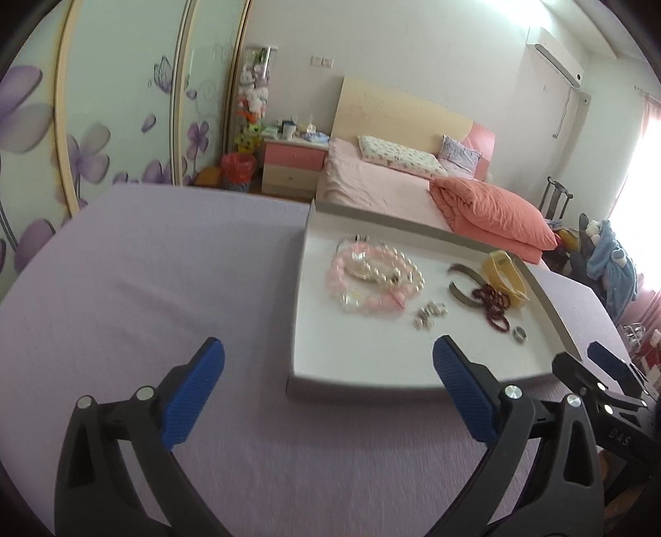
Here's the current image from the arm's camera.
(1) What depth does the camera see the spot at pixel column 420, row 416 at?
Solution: 14.9 cm.
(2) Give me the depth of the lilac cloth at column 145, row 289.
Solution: 17.5 cm.
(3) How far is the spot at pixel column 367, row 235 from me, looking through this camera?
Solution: 29.6 cm.
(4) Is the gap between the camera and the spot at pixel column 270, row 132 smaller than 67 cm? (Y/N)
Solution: N.
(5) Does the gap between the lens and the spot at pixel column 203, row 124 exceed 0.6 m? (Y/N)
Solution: Y.
